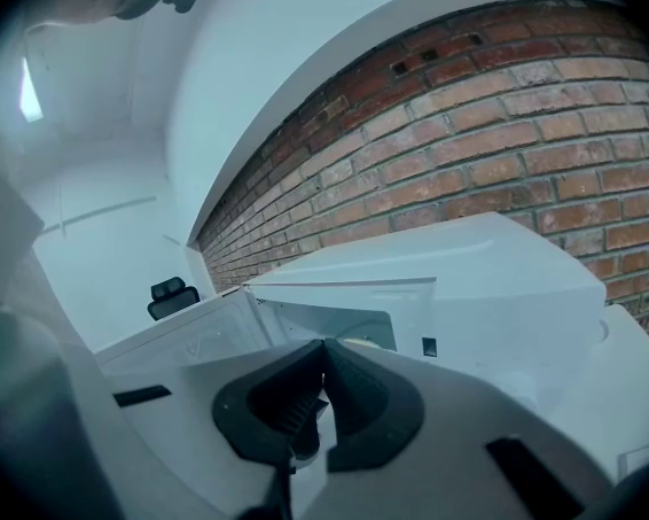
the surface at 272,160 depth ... 23 inches.
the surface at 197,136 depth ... 27 inches.
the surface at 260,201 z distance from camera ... 28 inches.
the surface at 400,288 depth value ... 5 inches.
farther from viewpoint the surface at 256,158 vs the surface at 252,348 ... The surface at 256,158.
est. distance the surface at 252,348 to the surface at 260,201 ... 24 inches.
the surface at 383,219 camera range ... 16 inches.
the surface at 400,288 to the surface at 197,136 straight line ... 45 inches.
